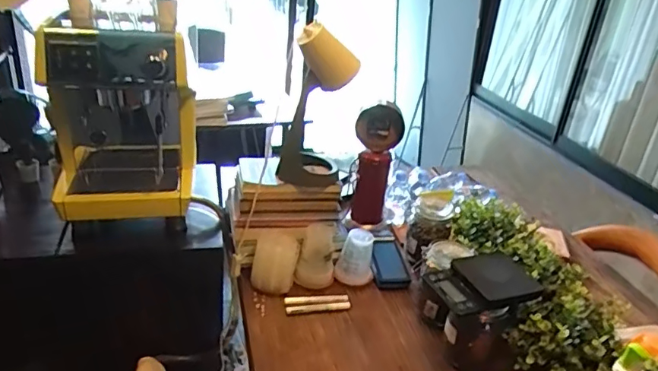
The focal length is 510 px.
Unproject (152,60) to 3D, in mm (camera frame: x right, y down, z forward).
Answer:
(-365, -259, 1055)

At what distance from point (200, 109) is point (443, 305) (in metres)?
1.396

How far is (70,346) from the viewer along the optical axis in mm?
1333

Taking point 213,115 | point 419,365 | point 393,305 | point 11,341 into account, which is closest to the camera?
point 419,365

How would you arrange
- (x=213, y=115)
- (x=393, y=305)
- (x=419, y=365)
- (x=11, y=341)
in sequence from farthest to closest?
1. (x=213, y=115)
2. (x=11, y=341)
3. (x=393, y=305)
4. (x=419, y=365)

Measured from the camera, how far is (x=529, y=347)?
0.910 meters

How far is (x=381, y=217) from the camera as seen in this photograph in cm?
146.1

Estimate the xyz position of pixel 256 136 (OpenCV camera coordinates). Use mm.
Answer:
(-377, -255, 2653)

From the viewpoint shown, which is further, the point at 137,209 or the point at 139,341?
the point at 139,341

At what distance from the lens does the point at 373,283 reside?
1.223m

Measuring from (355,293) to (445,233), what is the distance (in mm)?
280

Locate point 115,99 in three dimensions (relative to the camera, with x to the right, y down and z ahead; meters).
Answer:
(-0.472, -0.189, 1.129)

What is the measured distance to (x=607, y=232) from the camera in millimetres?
1502

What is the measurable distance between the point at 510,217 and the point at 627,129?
1.631 metres

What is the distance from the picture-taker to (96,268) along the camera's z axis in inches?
49.29

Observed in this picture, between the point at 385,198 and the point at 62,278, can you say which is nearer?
the point at 62,278

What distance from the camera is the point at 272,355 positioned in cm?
97.8

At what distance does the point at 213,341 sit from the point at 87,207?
0.488 meters

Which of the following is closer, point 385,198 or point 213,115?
point 385,198

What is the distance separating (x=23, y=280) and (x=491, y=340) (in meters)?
1.088

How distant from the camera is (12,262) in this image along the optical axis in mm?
1204

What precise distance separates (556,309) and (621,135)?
6.270ft

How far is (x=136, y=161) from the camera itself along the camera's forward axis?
123.5 cm
